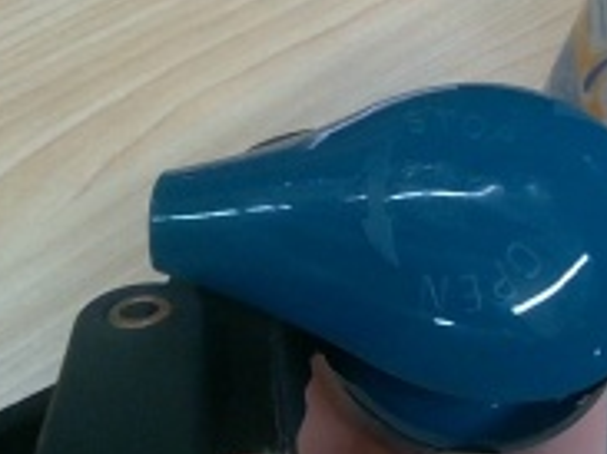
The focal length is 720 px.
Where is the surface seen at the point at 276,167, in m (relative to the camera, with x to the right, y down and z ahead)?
(-0.003, -0.007, 0.082)

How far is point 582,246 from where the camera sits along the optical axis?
7.4cm

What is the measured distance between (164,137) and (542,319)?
7.30 inches

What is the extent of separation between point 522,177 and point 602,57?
0.059 m

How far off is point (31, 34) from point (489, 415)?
0.226 m

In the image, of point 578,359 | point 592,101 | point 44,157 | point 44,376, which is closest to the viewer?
point 578,359

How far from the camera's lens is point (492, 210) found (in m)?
0.074

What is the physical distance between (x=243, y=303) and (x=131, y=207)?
15.6cm

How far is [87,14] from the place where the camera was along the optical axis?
10.25 inches

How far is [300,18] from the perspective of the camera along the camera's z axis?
25.7 centimetres

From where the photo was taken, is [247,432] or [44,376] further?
[44,376]

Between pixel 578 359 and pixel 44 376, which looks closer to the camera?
pixel 578 359

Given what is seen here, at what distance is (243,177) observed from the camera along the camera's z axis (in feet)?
0.270

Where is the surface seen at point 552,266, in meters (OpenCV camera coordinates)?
(0.026, 0.004, 0.073)

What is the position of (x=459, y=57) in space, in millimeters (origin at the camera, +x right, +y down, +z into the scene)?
(56, -60, 249)

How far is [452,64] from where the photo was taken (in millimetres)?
248

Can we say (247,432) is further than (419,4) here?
No

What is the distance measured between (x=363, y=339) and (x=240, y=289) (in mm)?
15

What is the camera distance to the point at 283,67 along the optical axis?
249mm

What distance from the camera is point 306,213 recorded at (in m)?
0.078

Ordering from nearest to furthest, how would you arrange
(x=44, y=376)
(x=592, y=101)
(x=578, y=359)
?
(x=578, y=359) < (x=592, y=101) < (x=44, y=376)

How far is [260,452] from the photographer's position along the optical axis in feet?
0.280
